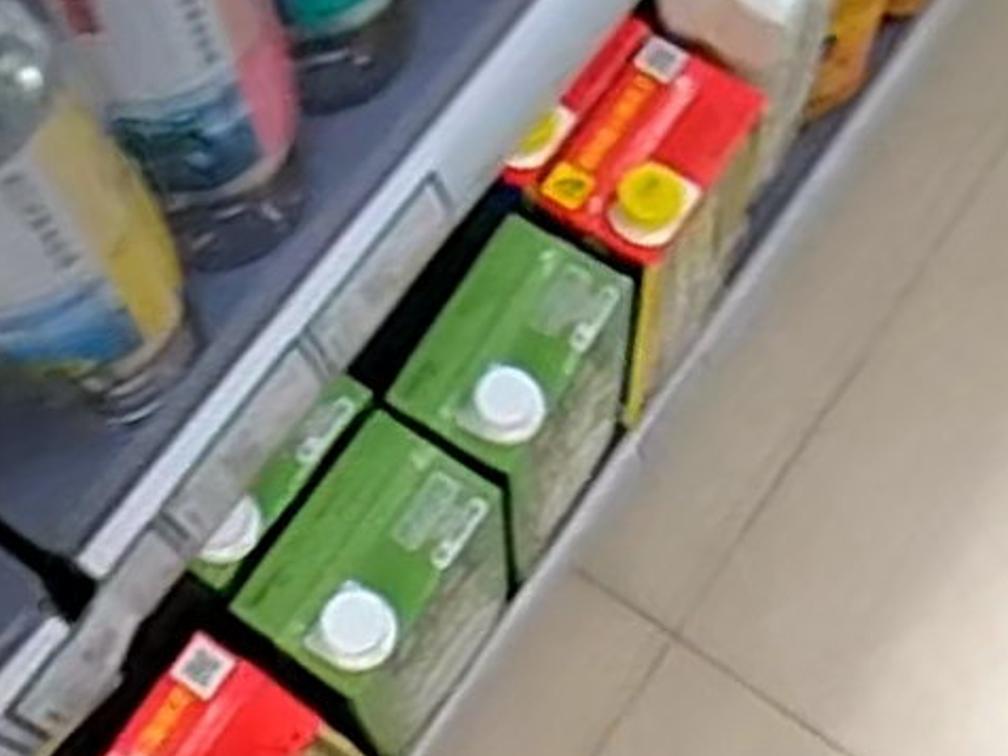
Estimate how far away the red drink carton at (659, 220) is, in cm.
70.6
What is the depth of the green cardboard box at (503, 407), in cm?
67.8
